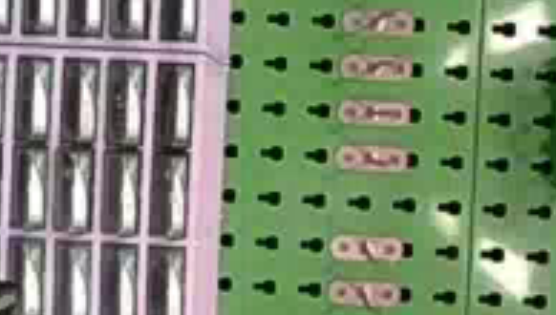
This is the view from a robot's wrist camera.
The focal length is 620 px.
Which has the larger depth value, point (x=551, y=219) or point (x=12, y=207)? Format: JSON Answer: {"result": "point (x=551, y=219)"}
Which has the larger depth value, point (x=133, y=127) or point (x=382, y=70)? Format: JSON Answer: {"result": "point (x=382, y=70)"}
Which has the larger depth value, point (x=356, y=181) or point (x=32, y=259)? Format: JSON Answer: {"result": "point (x=356, y=181)"}
For this image, determine the depth of point (x=454, y=273). Report lengths in mm. Format: JSON Answer: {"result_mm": 684}
Now find how far point (x=454, y=273) is from point (x=551, y=219). Report lengths in mm. Format: JSON Answer: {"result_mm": 122}
